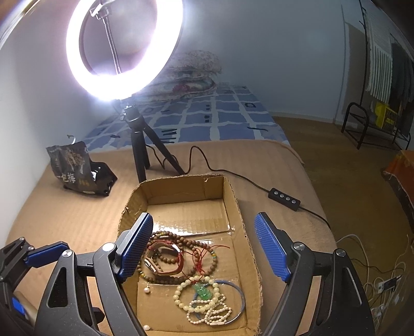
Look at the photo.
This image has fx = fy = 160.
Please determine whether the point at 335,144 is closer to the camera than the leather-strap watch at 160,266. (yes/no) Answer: No
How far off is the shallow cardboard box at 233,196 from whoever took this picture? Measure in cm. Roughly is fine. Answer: About 24 cm
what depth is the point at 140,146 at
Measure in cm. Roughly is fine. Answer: About 28 cm
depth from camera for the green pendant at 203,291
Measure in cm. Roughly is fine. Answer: About 17 cm
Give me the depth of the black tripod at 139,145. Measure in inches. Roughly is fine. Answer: About 11 in
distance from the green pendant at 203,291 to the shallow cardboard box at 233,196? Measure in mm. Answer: About 149 mm
